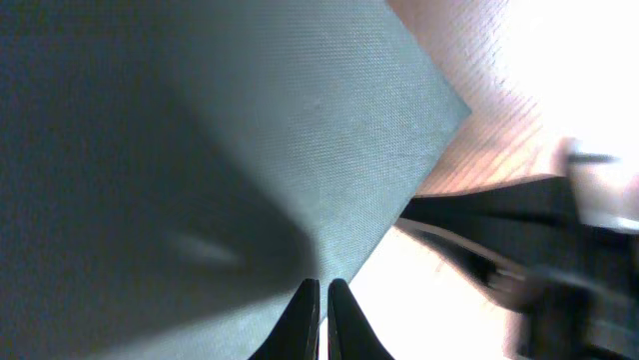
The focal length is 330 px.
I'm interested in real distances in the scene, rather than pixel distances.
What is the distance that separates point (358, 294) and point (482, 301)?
127 millimetres

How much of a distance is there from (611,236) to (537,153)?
0.155 meters

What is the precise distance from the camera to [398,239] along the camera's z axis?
22.6cm

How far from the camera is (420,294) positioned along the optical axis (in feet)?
0.806

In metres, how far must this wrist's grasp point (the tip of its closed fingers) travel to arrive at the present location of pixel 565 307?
0.109

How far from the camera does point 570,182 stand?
136 millimetres

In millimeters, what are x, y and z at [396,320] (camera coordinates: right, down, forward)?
(56, 105, 242)

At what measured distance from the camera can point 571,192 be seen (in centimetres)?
13.4

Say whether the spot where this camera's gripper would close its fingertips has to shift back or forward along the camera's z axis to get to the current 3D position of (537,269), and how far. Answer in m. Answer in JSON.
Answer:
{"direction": "forward", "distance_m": 0.028}

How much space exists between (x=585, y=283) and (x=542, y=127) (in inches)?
6.78

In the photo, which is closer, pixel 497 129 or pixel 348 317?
pixel 348 317

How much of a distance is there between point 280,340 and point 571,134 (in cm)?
30.9

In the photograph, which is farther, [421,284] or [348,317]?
[421,284]

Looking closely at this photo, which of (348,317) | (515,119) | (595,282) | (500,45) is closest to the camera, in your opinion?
(348,317)

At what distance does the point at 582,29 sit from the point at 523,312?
0.227 metres

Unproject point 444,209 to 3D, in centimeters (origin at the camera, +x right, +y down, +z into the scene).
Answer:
(6.0, 1.4, 15.8)

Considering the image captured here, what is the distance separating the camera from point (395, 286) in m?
0.234

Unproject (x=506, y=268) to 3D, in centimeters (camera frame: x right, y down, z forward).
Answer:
(7.9, 3.8, 13.7)

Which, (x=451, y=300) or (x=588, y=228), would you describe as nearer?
(x=588, y=228)

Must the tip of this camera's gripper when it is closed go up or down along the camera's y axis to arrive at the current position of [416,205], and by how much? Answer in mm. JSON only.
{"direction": "up", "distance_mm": 21}

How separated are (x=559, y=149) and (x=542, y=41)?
0.297ft

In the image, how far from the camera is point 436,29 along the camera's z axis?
0.653 ft

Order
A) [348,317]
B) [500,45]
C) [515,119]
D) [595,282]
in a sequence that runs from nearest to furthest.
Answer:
[348,317] → [595,282] → [500,45] → [515,119]

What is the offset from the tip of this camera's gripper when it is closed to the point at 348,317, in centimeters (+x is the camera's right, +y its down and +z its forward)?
(0.7, -0.5, -2.6)

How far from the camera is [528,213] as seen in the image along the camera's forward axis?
5.39 inches

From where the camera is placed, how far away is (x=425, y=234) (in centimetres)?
17.7

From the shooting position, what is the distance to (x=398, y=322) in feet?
0.800
